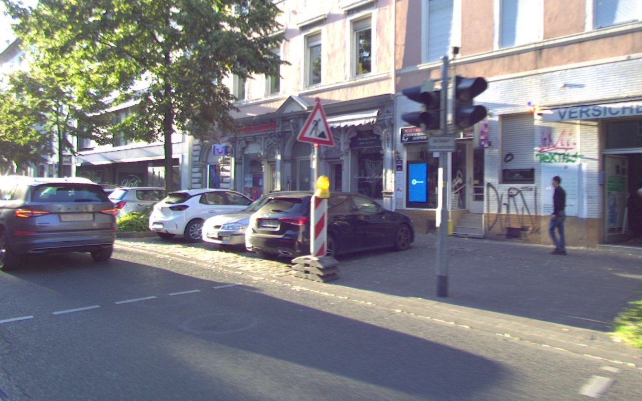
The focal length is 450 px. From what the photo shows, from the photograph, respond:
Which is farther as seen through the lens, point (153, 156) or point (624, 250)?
point (153, 156)

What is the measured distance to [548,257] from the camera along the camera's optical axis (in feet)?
31.3

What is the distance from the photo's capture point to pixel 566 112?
10583 mm

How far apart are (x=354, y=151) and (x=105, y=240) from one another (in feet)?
33.7

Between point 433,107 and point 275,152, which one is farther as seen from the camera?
point 275,152

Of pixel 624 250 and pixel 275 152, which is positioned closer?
pixel 624 250

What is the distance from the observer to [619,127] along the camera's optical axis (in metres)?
12.4

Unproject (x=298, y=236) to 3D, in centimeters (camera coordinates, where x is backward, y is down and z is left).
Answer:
(-839, 63, 40)

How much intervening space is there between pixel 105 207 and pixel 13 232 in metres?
1.69

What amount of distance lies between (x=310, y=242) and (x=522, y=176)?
712cm

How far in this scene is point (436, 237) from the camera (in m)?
13.3

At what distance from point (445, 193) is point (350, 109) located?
4.82 meters

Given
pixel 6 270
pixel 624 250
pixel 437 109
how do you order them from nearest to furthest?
pixel 6 270 < pixel 624 250 < pixel 437 109

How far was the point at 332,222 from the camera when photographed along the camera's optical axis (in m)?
7.56

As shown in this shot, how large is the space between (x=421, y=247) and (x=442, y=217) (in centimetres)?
268

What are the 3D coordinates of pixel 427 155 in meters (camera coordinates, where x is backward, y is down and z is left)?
(-15.07, -1.47, -3.61)

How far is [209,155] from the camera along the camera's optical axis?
23894 mm

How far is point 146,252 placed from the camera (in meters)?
11.1

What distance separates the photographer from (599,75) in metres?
10.3

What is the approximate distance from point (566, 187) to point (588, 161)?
5.11ft

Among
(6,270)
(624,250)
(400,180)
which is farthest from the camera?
(400,180)

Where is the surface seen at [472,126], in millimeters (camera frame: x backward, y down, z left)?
(-6008, -975, -2069)

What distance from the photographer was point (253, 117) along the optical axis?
2005 cm
